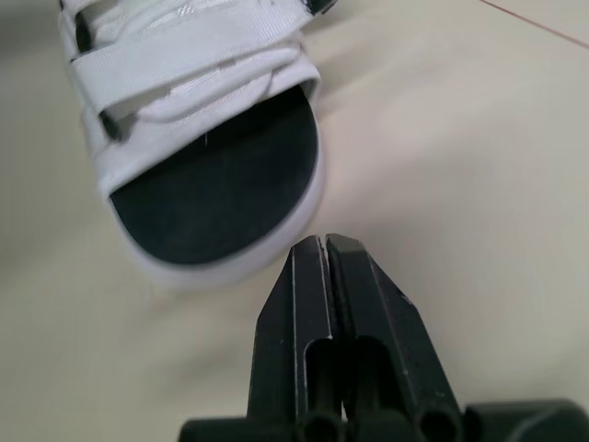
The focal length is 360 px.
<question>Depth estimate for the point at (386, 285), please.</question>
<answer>7.1 centimeters</answer>
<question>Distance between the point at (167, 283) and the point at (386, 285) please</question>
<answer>9.0 centimeters</answer>
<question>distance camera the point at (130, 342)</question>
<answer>12.4 centimeters</answer>
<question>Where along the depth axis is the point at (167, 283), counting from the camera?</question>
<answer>13.2 centimeters</answer>
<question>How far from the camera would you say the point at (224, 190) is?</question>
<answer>13.7 centimeters</answer>
